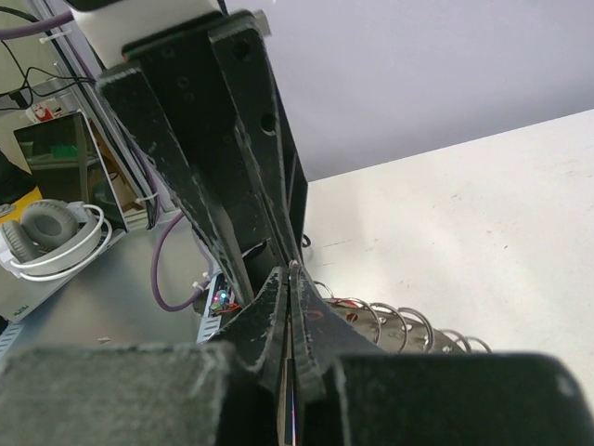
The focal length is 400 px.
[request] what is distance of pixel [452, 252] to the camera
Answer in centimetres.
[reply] 50.6 centimetres
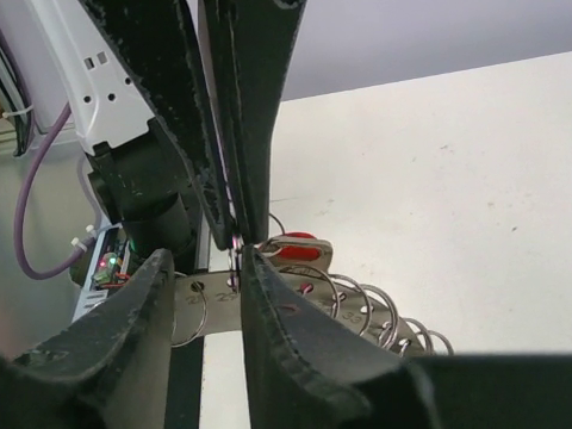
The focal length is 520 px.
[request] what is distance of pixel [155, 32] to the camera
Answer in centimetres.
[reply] 9.0 centimetres
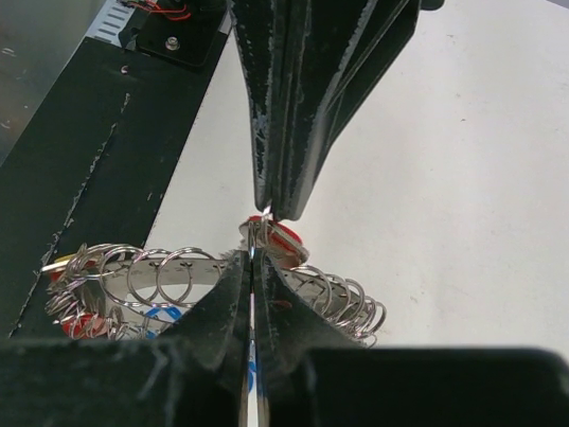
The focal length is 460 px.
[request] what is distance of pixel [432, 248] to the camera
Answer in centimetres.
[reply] 42.7 centimetres
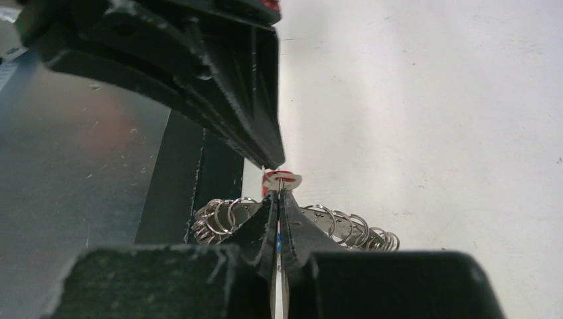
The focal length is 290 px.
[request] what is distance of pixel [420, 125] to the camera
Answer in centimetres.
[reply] 40.8 centimetres
